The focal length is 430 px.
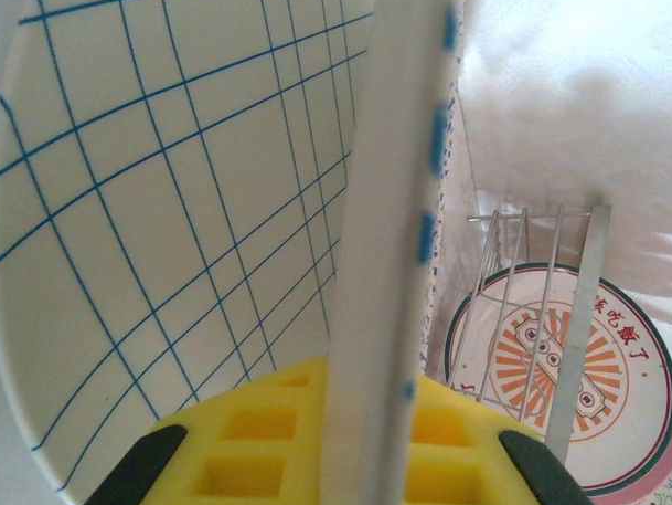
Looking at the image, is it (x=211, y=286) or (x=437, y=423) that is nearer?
(x=437, y=423)

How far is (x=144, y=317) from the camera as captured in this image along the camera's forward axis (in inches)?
4.41

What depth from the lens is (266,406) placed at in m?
0.07

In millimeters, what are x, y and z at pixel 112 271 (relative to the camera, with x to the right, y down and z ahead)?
(-53, 4, 101)

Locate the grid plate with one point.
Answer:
(153, 204)

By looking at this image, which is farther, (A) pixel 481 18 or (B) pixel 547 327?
(B) pixel 547 327

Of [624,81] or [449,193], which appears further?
[449,193]

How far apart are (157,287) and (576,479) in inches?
13.72

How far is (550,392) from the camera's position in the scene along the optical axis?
0.35 m

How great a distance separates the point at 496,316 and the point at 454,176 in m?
0.12

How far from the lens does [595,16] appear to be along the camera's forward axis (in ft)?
0.75

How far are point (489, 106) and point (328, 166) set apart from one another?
0.20m

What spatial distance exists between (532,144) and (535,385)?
19.3cm

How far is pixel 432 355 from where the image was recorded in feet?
1.18

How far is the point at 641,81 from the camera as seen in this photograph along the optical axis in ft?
0.82

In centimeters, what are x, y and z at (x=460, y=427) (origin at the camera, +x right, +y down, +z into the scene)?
(1.9, 2.6, 6.5)

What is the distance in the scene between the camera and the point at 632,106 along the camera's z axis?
26.7cm

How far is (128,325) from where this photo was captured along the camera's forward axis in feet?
0.35
